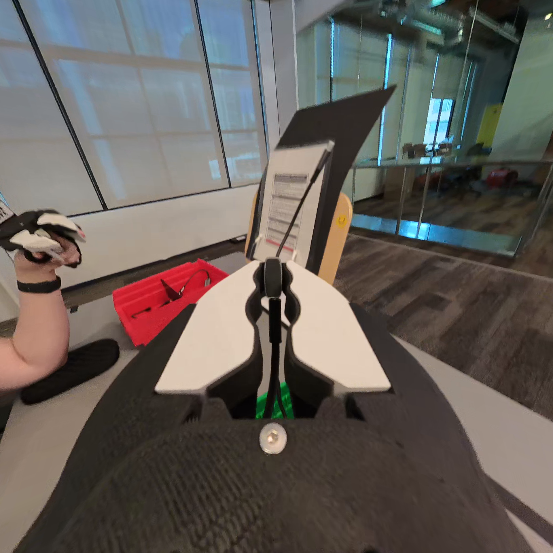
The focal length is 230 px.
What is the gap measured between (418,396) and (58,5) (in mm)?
3584

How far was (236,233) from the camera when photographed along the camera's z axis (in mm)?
3566

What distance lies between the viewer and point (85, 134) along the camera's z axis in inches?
91.50

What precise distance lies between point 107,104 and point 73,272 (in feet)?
5.900

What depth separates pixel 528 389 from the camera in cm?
112.4

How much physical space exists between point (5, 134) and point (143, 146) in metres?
1.072

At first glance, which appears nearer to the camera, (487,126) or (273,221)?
(273,221)

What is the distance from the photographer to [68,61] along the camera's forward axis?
2113mm

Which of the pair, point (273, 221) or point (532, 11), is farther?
point (532, 11)

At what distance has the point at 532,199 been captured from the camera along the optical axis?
3.962m

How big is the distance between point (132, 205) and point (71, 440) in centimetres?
289.6

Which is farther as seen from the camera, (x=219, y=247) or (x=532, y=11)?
(x=532, y=11)

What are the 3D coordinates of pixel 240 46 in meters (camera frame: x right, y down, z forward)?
(-0.452, -2.856, 2.881)

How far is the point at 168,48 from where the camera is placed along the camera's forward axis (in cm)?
249.1

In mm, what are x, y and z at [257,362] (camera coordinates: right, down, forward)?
(-6, 27, 74)

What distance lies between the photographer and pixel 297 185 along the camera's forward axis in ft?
1.701

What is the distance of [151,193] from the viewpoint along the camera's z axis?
9.211 feet

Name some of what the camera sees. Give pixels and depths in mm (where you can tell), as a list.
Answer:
- upright instruction board (287, 206): 551 mm
- red bin (155, 302)
- hub (207, 282)
- small metallic plug (329, 146): 433 mm
